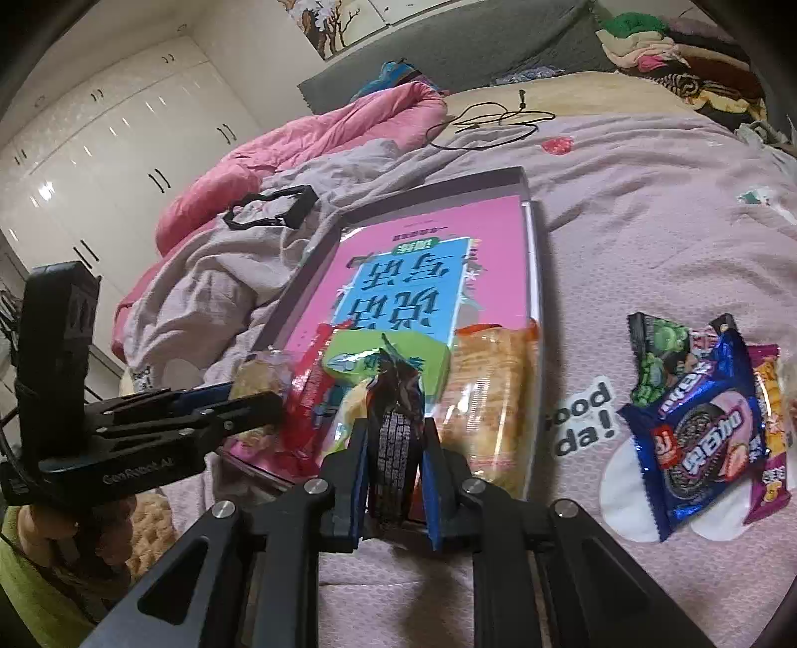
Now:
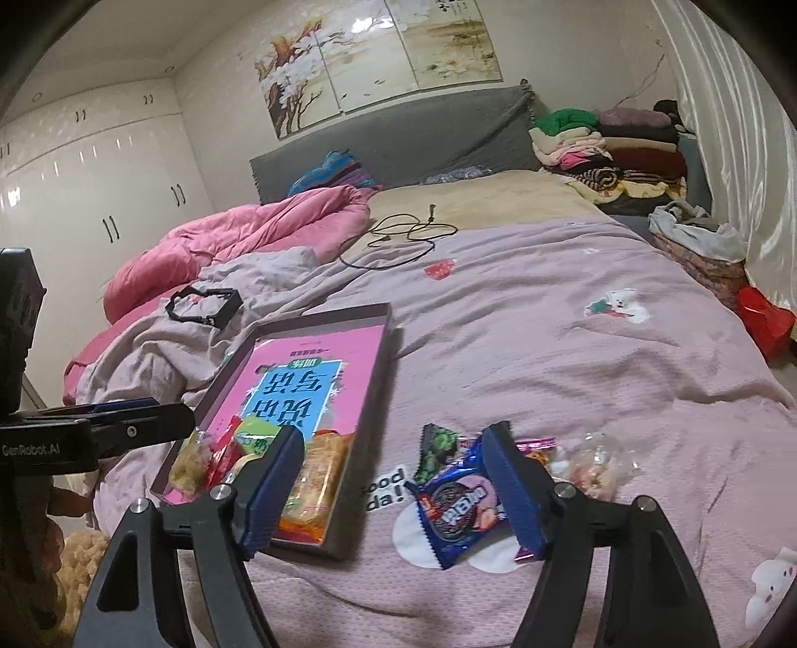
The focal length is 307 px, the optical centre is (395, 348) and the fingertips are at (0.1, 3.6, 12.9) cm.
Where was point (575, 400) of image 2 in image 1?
[774, 298]
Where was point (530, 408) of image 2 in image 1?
[744, 300]
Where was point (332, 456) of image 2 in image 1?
[509, 366]
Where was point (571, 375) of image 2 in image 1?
[765, 267]
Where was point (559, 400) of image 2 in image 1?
[762, 296]
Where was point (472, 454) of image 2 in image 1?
[721, 358]
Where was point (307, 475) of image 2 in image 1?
[464, 403]
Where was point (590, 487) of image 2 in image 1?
out of view
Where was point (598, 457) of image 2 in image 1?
out of view
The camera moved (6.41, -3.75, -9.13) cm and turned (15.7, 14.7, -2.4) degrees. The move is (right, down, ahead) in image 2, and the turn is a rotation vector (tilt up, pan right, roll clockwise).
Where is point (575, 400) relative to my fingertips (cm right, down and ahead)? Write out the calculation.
Same point in image 1: (774, 298)
Lens distortion: too large to triangulate
Depth ≈ 21.9 cm
Right of the camera ≈ 14.8 cm
Down from the camera ≈ 4.2 cm
Offset = (right, down, depth) − fingertips = (14.8, 4.2, 21.9) − (0.1, 3.6, 12.9) = (14.7, 0.6, 9.0) cm
Is that point where the fingertips would close? no
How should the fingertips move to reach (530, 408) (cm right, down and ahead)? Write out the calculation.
Same point in image 1: (744, 300)
Lens distortion: too large to triangulate
Depth ≈ 22.7 cm
Right of the camera ≈ 10.9 cm
Down from the camera ≈ 4.8 cm
Offset = (right, down, depth) − fingertips = (10.9, 4.8, 22.7) − (0.1, 3.6, 12.9) = (10.8, 1.2, 9.8) cm
Is that point where the fingertips would close? no
